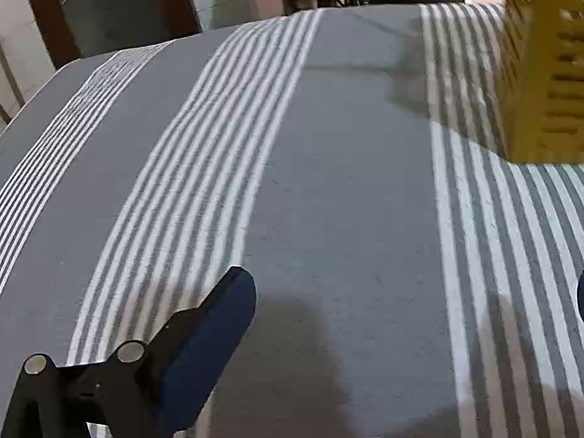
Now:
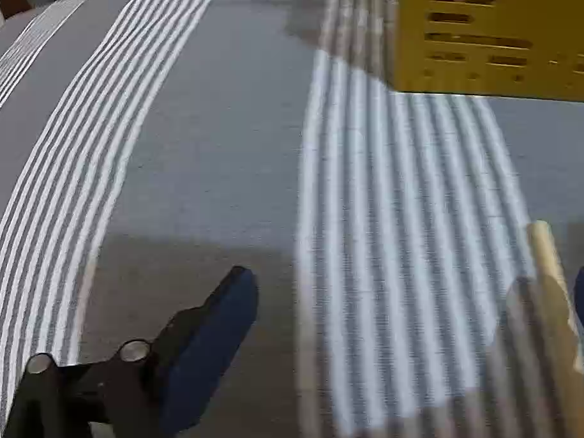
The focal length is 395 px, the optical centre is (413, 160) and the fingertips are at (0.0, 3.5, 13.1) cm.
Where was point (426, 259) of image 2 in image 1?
[563, 321]
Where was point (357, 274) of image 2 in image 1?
[505, 339]
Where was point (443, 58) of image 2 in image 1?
[557, 132]
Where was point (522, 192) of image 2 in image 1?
out of view
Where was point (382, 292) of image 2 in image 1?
[529, 354]
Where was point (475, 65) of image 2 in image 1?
out of view
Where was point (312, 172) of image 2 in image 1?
[452, 245]
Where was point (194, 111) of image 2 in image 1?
[316, 182]
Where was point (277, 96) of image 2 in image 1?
[402, 170]
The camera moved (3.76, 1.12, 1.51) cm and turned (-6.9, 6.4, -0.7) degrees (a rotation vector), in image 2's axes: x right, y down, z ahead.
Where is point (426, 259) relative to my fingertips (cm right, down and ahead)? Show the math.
Match in image 1: (563, 321)
Lens distortion: too large to triangulate
Depth ≈ 13.4 cm
Right of the camera = (x − centre x) × depth / focal length = (426 − 413) × 13.4 / 395 = 0.4 cm
Down from the camera = (y − centre y) × depth / focal length = (259 − 160) × 13.4 / 395 = 3.4 cm
Offset = (right, down, depth) − fingertips = (0.4, 3.4, 13.4) − (0.0, 3.5, 13.1) = (0.4, -0.1, 0.3) cm
Is that point where the fingertips would close? yes
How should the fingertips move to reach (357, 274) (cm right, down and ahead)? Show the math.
Match in image 1: (505, 339)
Lens distortion: too large to triangulate
Depth ≈ 12.9 cm
Right of the camera ≈ -1.9 cm
Down from the camera ≈ 3.9 cm
Offset = (right, down, depth) − fingertips = (-1.9, 3.9, 12.9) − (0.0, 3.5, 13.1) = (-1.9, 0.4, -0.2) cm
Is that point where the fingertips would close? yes
